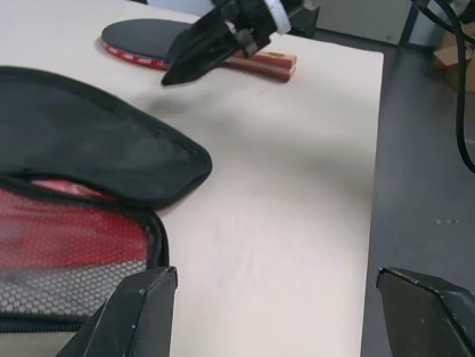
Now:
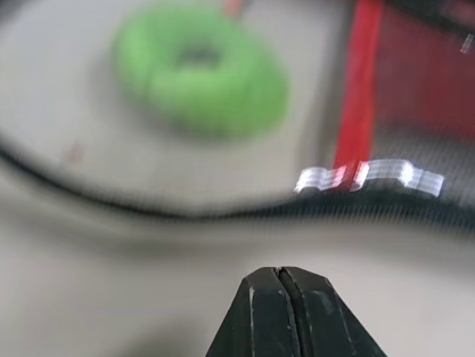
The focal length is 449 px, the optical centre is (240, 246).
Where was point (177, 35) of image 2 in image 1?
out of view
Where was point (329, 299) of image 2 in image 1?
on the gripper
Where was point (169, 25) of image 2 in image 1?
out of view
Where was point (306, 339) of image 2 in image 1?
on the gripper
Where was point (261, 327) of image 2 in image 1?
on the gripper
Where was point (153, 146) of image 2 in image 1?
out of view
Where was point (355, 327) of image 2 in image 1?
on the gripper
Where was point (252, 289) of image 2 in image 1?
on the gripper
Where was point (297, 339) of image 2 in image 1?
on the gripper
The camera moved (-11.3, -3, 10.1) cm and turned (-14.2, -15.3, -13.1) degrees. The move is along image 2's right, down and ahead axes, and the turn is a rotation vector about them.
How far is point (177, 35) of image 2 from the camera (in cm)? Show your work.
Match in image 1: out of view, so can't triangulate
Depth by eye ≈ 17.6 cm
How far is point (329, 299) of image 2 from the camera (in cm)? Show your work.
Match in image 1: it moves with the camera, so can't triangulate
Depth by eye ≈ 7.7 cm
